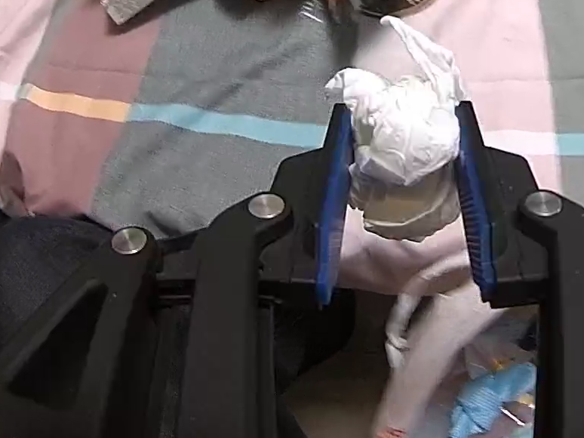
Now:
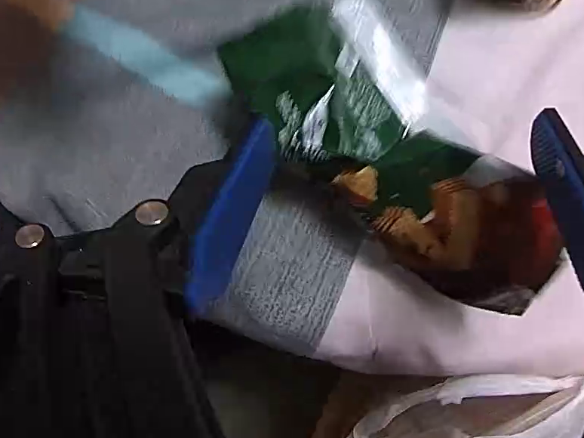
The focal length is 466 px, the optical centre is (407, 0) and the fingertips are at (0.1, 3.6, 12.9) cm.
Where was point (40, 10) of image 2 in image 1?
[105, 113]
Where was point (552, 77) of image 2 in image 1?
[441, 47]
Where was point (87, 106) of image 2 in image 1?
[155, 157]
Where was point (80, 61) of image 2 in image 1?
[142, 133]
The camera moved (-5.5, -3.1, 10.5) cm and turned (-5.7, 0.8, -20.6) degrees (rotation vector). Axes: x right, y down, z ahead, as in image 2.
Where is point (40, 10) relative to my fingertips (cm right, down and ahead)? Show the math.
Match in image 1: (105, 113)
Lens distortion: large, but it has little effect on this depth
Corrected for the turn = (105, 113) rotated by (5.7, -0.8, 20.6) degrees = (86, -47)
Disparity in y = -47 - 10 = -57 px
Pixels from centre = -47 - 0 = -47 px
Depth = (focal length * move down - pixels from centre * move ahead) / disparity = (466 * (-3.1) - (-47) * 10.5) / (-57) = (-1444.6 - (-493.5)) / (-57) = -951.1 / (-57) = 16.7 cm
Right of the camera ≈ -17.1 cm
Down from the camera ≈ 0.5 cm
From the fingertips = (right, down, depth) - fingertips = (-17.1, 0.5, 16.7) - (0.1, 3.6, 12.9) = (-17.2, -3.1, 3.8) cm
Would the fingertips close on that exact spot? no
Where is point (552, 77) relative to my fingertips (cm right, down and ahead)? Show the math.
Match in image 1: (441, 47)
Lens distortion: small
Corrected for the turn = (441, 47) rotated by (5.7, -0.8, 20.6) degrees = (424, 9)
Disparity in x = 424 - 552 = -128 px
Pixels from centre = 424 - 407 = 17 px
Depth = (focal length * move right - pixels from centre * move ahead) / disparity = (466 * (-5.5) - 17 * 10.5) / (-128) = (-2563 - 178.5) / (-128) = -2741.5 / (-128) = 21.4 cm
Right of the camera ≈ 7.0 cm
Down from the camera ≈ 3.7 cm
From the fingertips = (right, down, depth) - fingertips = (7.0, 3.7, 21.4) - (0.1, 3.6, 12.9) = (6.9, 0.1, 8.5) cm
Would the fingertips close on that exact spot? no
